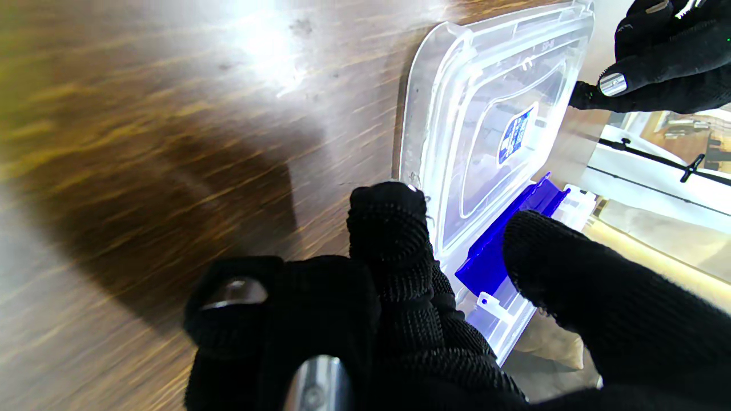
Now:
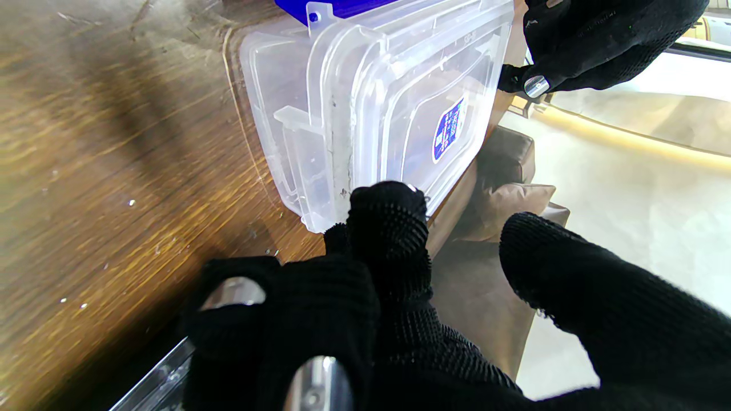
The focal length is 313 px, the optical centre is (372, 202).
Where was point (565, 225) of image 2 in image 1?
hidden
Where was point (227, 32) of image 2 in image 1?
hidden
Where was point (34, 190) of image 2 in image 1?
hidden
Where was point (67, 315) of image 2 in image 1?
out of view
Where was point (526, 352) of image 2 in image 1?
out of view
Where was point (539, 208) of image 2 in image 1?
hidden
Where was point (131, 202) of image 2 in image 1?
hidden
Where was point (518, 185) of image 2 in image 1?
hidden
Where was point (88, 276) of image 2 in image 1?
out of view
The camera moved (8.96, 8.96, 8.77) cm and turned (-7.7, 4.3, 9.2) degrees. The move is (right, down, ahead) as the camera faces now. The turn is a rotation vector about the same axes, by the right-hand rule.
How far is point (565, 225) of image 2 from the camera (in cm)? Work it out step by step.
In image 1: hidden, so can't triangulate
Estimated depth ≈ 58.6 cm
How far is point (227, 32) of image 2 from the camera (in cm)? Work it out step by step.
In image 1: hidden, so can't triangulate
Estimated depth ≈ 14.5 cm
